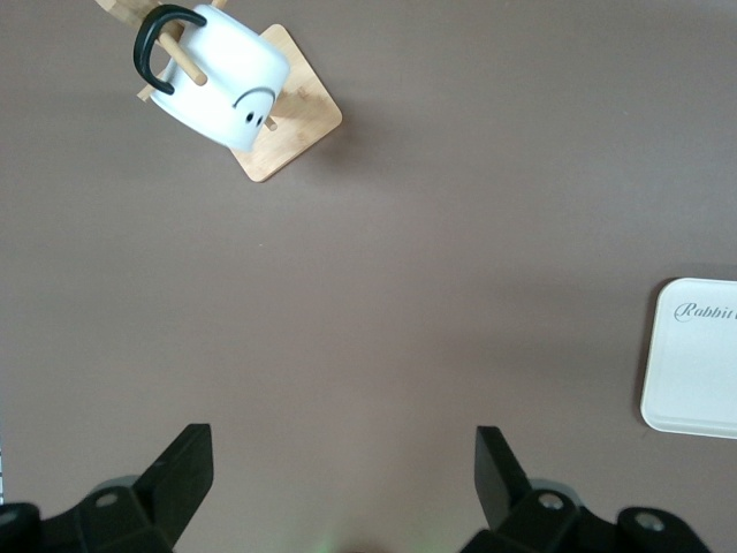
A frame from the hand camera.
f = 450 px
Could you figure out which of point (653,527) and point (69,479) is farther away?

point (69,479)

In this picture, how far from the camera is point (386,137) in inches?

24.6

What distance separates point (96,189) from the camera in inches?

26.8

What's the spatial distance between point (653,527) and point (712,441) in inches?

28.0

Using depth, how far is point (96,189) from point (386,137) in inches?

17.8

Taking depth into account, what's the distance between point (84,236) and point (309,419) in inches?

17.9

